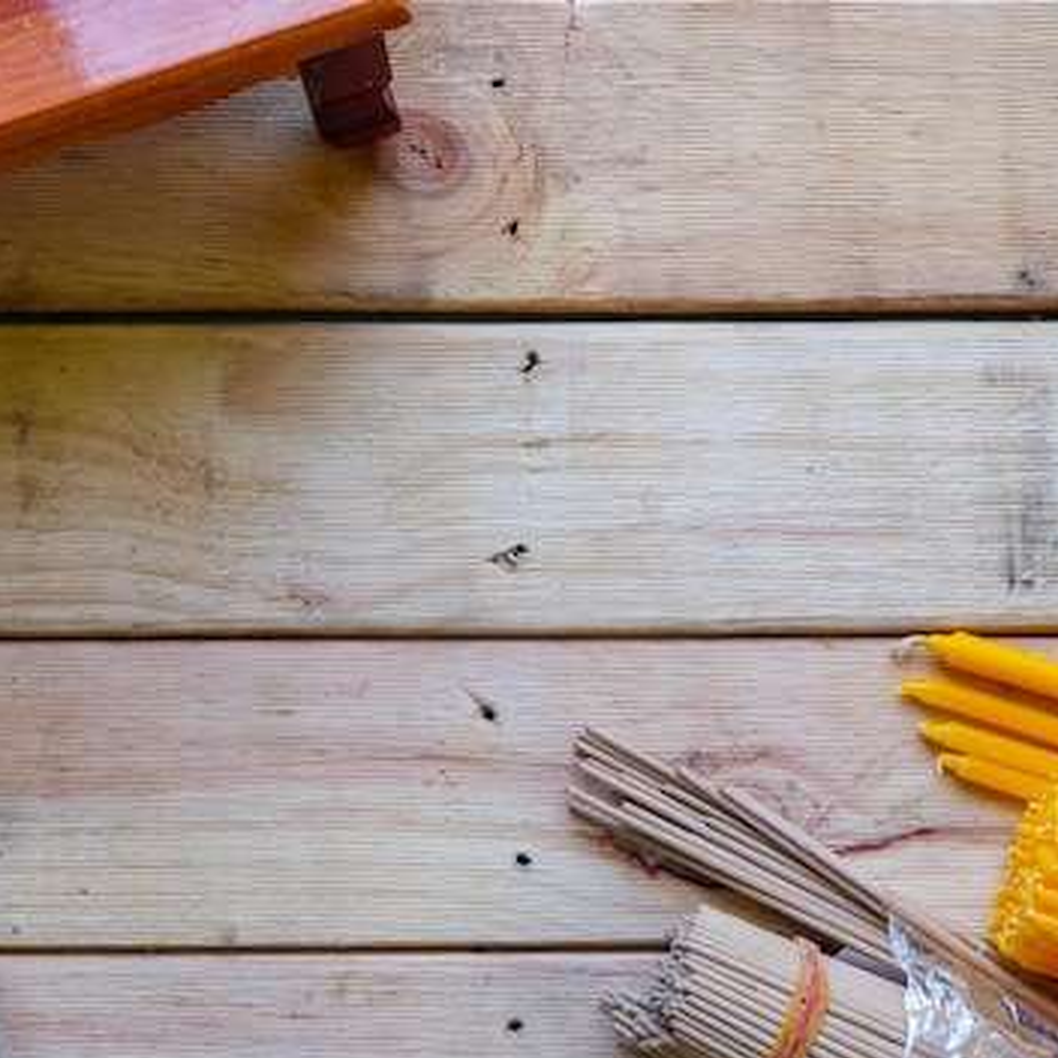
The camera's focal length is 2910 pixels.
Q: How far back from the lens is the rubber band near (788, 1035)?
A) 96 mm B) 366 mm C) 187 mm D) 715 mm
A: D)
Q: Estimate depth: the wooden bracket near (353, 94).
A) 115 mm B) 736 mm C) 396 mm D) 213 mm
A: B)
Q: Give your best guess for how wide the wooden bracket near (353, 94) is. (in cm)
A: 2.4 cm
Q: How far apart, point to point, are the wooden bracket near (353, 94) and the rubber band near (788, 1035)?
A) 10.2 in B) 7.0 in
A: A)
